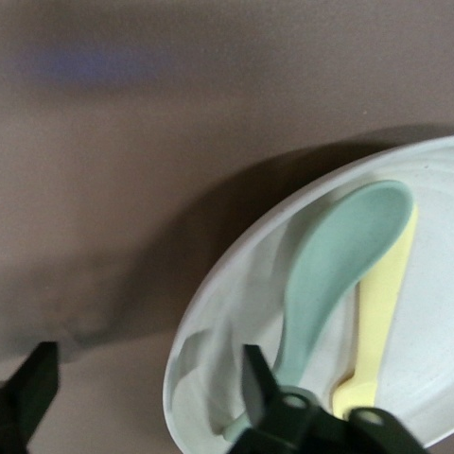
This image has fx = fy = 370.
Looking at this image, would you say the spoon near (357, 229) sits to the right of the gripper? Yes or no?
yes
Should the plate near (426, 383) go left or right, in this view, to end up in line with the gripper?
left
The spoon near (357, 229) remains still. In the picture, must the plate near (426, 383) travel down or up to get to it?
up
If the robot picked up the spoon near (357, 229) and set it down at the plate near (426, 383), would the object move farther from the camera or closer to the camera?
farther
